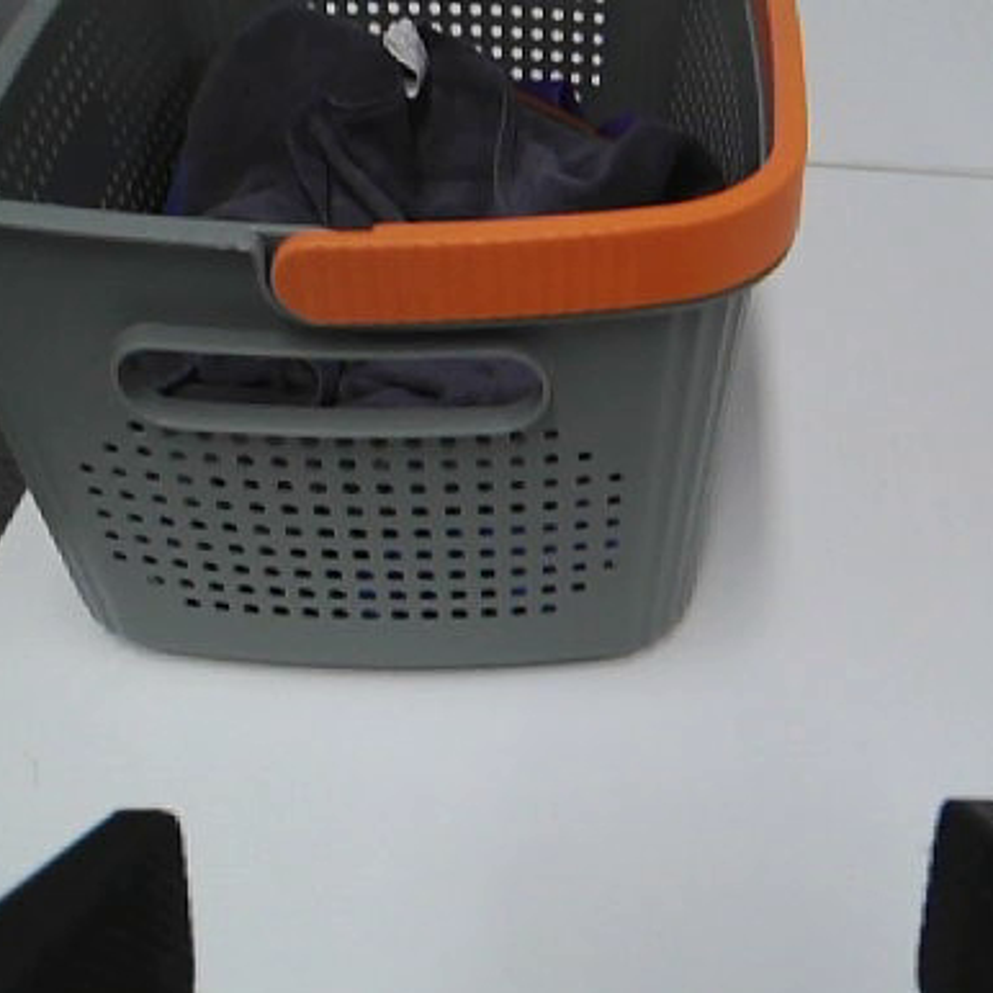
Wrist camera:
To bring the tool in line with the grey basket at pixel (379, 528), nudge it left.
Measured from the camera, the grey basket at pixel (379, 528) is 15.8 inches away.
